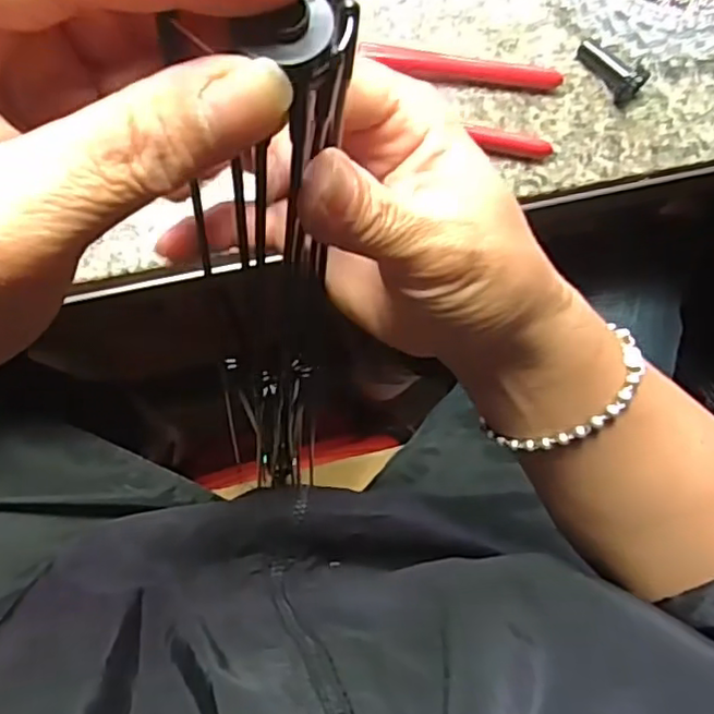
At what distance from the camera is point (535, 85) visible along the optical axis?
0.375 metres

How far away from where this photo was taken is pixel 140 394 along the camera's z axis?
2.747 ft

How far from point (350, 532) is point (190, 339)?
50.2 cm

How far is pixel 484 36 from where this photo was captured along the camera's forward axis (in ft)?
1.243

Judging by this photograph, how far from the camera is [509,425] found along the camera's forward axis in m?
0.274

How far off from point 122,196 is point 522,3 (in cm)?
34.1

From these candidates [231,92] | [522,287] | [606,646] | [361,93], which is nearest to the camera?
[231,92]

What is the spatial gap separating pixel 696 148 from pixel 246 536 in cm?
31.8

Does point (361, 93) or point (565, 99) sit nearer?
point (361, 93)

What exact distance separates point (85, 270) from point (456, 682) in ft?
0.815

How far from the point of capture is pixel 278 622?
32.9cm

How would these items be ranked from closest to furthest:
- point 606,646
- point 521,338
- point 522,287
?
point 522,287
point 521,338
point 606,646

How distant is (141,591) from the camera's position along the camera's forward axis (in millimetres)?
311

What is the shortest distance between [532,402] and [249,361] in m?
0.631

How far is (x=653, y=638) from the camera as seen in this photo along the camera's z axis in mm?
258

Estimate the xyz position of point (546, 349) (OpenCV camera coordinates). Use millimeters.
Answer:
(61, -3, 235)

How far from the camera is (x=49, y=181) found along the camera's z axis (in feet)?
0.358

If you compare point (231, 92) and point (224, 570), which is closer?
point (231, 92)

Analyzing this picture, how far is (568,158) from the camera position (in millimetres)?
375

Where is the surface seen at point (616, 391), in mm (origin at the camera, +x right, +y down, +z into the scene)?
(91, 12, 258)

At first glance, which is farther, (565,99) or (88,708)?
(565,99)

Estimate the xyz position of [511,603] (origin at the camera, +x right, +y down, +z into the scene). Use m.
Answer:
(0.059, 0.096, 0.285)

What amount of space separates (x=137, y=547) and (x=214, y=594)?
47 millimetres
